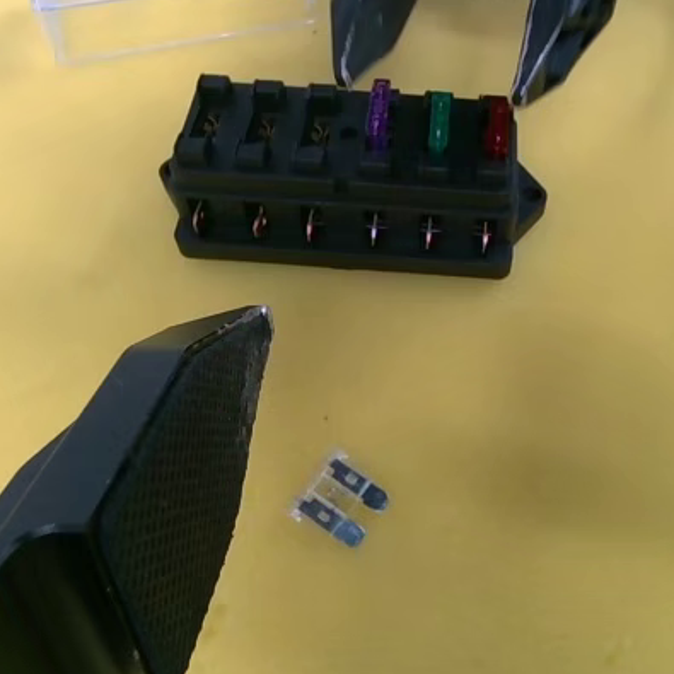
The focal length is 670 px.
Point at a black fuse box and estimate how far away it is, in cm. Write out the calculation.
Location: (381, 178)
Edge pixels: (168, 161), (541, 186)
Span in pixels = sqrt((541 - 168)**2 + (186 - 161)**2) = 374 px
Actual span ~ 10.5 cm
Distance from the camera = focal length * actual span / span in pixels = 670 * 10.5 / 374 = 18.8 cm
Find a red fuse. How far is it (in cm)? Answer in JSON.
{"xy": [499, 123], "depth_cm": 17.8}
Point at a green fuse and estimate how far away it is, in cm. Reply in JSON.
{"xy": [439, 98], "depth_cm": 18.0}
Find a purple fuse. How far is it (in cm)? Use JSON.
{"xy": [377, 122], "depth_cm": 17.9}
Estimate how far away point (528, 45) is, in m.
0.165
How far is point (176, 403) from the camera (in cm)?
6.9
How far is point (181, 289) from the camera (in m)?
0.191
